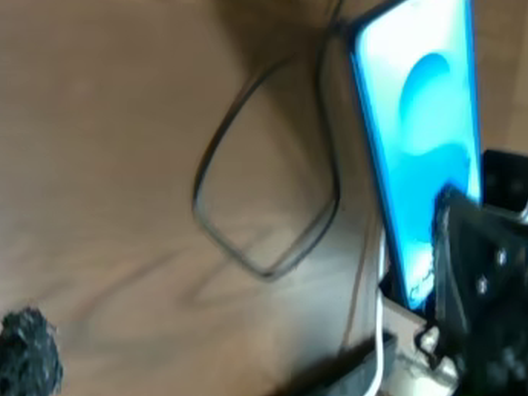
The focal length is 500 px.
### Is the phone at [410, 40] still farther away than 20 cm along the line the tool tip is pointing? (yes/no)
no

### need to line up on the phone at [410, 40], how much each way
4.8 cm to the right; 3.4 cm up

